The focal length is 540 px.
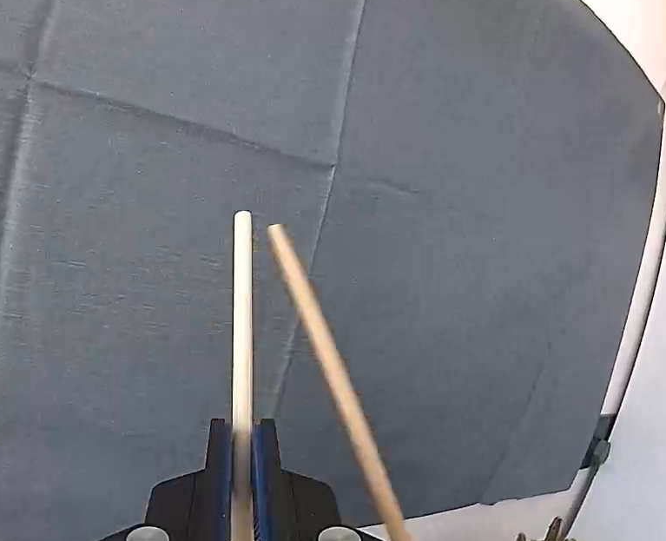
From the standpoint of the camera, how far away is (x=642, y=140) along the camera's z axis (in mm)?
673

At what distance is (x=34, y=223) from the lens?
265 mm

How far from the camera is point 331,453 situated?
16.87 inches

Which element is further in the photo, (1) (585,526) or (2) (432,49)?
(1) (585,526)

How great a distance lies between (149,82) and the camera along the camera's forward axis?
290 millimetres

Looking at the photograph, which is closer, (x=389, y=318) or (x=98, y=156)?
(x=98, y=156)

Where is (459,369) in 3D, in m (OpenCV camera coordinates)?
(0.124, 0.093, 0.500)

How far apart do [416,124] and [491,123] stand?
0.099m

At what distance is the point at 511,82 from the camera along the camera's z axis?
47.5cm

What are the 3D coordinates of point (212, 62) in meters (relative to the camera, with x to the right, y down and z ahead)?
(-0.071, -0.131, 0.310)

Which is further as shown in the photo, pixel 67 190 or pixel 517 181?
pixel 517 181

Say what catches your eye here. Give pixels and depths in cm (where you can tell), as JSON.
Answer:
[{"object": "creased grey-blue sheet", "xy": [65, 172], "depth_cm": 27.1}, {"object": "slanted rod", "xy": [331, 372]}, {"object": "pale chopstick", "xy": [242, 346]}]

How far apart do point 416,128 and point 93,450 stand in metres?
0.337

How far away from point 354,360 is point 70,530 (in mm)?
252

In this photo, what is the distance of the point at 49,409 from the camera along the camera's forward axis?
0.290 metres

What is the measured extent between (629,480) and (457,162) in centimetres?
65.2

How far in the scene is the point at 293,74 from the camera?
1.130 ft

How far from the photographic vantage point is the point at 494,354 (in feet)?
1.738
